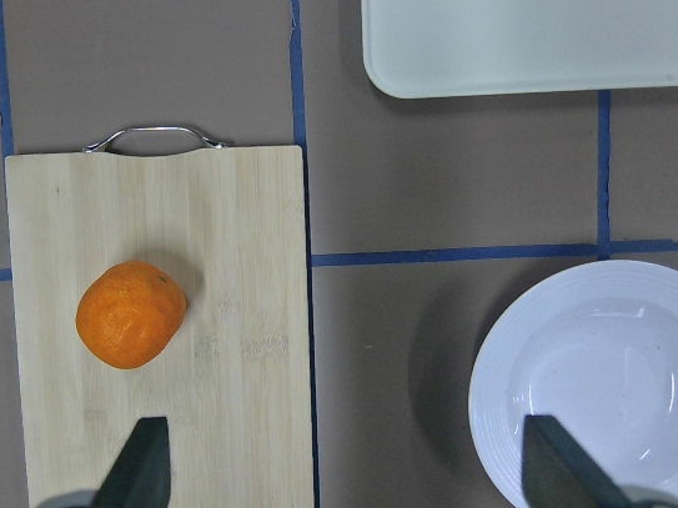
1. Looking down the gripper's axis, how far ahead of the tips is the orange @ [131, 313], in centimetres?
25.6 centimetres in the pointing direction.
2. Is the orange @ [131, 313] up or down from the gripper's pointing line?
Move down.
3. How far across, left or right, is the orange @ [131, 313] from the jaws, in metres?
Something like 0.131 metres left.
